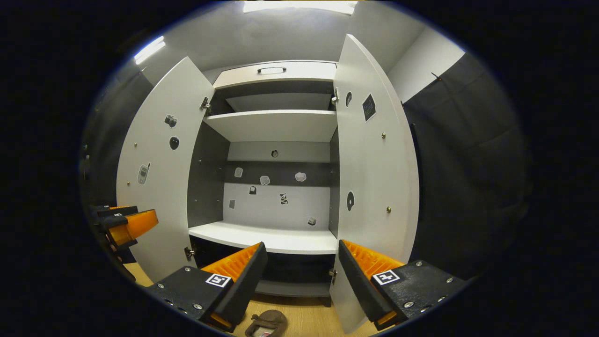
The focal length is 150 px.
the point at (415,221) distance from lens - 10.5cm
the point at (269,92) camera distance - 51.4cm
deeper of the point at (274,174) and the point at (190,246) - The point at (274,174)
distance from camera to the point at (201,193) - 46.6cm
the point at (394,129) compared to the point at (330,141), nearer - The point at (394,129)
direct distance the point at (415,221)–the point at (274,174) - 66.1cm
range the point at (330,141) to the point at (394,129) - 57.8cm
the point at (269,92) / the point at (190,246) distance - 71.6cm
